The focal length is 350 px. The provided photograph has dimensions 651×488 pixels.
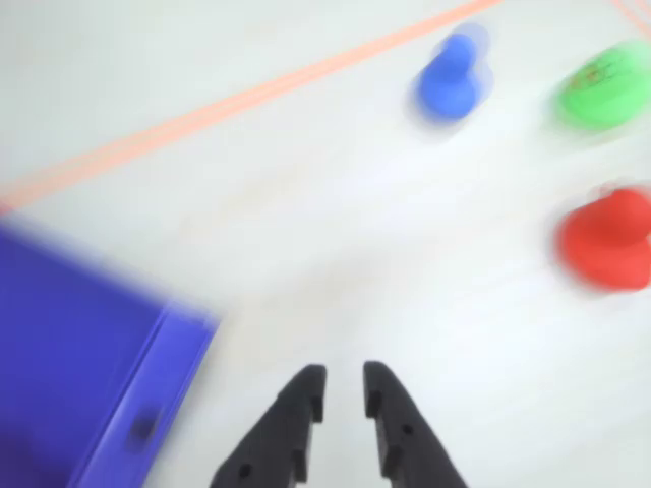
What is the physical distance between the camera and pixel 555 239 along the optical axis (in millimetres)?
258

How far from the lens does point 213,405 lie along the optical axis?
9.15 inches

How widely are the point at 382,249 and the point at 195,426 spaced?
18.2 cm

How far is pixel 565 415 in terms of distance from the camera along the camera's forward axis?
20.2 cm

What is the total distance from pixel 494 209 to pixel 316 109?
0.175 metres

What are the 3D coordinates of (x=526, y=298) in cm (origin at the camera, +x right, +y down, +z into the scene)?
(15.5, 2.1, 24.0)

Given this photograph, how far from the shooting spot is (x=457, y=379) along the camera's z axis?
0.720 ft

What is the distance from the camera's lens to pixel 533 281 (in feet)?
0.805

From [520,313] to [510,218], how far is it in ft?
0.262

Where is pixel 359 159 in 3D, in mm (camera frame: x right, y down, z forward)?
(54, -93, 305)

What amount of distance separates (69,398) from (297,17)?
1.261 feet

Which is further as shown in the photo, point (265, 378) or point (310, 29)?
point (310, 29)

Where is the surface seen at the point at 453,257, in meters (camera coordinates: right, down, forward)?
(0.116, -0.007, 0.263)

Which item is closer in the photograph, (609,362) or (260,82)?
(609,362)

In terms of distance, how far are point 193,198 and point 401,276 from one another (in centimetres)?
18.4

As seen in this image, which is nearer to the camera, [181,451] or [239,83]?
[181,451]

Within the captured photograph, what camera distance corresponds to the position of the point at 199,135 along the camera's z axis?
0.326m

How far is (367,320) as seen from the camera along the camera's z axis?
248 mm

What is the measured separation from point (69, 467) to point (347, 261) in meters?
0.229

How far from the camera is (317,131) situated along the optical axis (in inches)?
12.46

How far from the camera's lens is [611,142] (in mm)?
292
